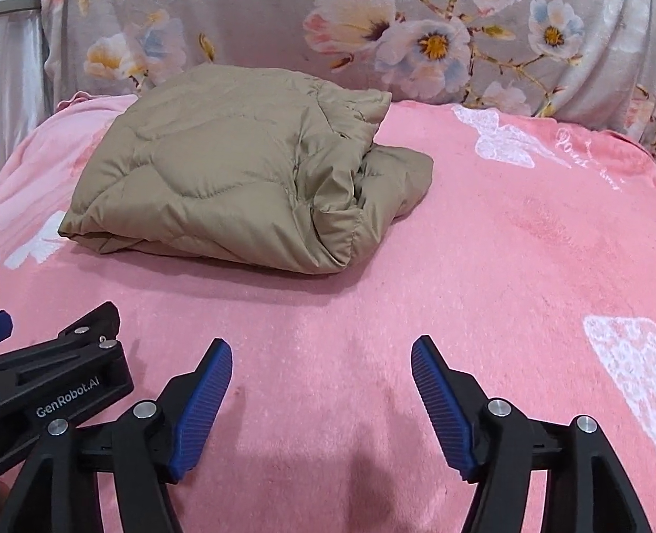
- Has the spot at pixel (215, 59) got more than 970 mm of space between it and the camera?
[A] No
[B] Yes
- A
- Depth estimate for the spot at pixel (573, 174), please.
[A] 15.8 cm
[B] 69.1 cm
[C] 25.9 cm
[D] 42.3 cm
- D
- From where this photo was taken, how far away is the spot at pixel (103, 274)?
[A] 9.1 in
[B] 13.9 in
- A
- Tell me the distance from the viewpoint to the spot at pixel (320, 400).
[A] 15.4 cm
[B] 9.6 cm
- A
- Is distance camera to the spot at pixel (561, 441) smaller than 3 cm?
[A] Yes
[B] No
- B
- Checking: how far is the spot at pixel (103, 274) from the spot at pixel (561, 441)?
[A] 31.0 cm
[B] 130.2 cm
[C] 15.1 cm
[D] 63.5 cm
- A
